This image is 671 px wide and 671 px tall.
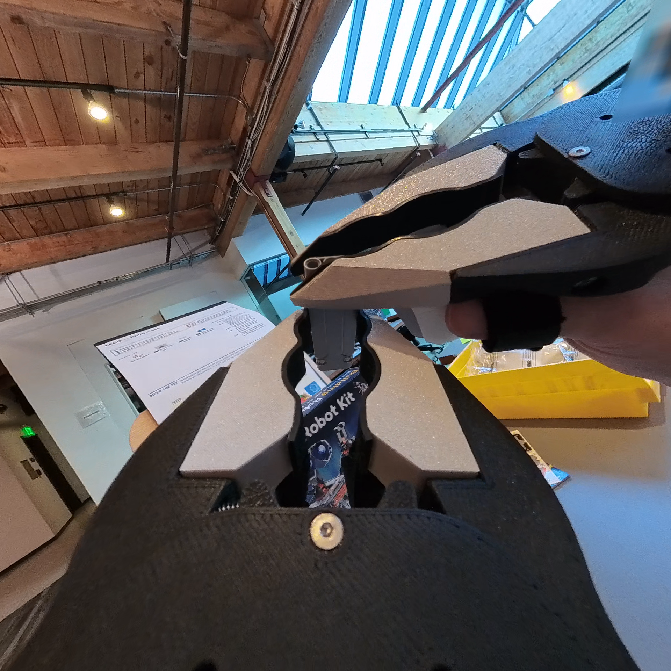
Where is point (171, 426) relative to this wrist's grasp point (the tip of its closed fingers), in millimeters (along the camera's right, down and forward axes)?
(-43, 38, -78)

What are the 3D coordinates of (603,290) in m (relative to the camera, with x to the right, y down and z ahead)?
(0.078, -0.013, 0.082)

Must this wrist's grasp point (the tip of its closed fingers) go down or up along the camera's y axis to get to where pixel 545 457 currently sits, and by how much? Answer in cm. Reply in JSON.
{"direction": "down", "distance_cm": 18.8}

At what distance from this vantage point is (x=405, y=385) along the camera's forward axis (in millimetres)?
87

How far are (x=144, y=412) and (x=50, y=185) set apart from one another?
3199 mm

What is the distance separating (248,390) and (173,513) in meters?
0.035

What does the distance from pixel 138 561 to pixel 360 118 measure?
607.1 centimetres

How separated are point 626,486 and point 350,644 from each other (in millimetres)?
440

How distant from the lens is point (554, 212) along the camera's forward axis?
90mm

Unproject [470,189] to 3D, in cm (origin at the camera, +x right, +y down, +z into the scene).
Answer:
(5.3, -5.7, 11.1)

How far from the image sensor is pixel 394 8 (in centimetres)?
422.7

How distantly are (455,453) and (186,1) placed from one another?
104.22 inches

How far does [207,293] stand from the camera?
4.636 metres

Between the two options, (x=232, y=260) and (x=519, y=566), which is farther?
(x=232, y=260)

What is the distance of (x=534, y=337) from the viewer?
0.344ft

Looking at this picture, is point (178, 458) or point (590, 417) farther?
point (590, 417)

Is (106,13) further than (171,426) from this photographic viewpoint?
Yes

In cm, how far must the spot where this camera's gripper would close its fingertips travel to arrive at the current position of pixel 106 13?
277.2

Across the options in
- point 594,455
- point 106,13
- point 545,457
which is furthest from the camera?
point 106,13

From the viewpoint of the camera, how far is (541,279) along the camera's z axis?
82 mm

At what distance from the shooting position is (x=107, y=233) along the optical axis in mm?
3542

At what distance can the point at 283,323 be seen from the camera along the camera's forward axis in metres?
0.118

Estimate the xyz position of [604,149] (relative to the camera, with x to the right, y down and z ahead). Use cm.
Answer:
(8.9, -6.2, 9.3)

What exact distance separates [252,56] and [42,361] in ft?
13.296

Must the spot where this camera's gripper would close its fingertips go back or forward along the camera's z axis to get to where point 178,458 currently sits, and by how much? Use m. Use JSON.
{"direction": "back", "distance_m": 0.086}

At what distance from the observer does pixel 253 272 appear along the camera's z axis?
464.7 centimetres

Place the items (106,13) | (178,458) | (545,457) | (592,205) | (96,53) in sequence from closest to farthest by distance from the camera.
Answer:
(178,458)
(592,205)
(545,457)
(106,13)
(96,53)
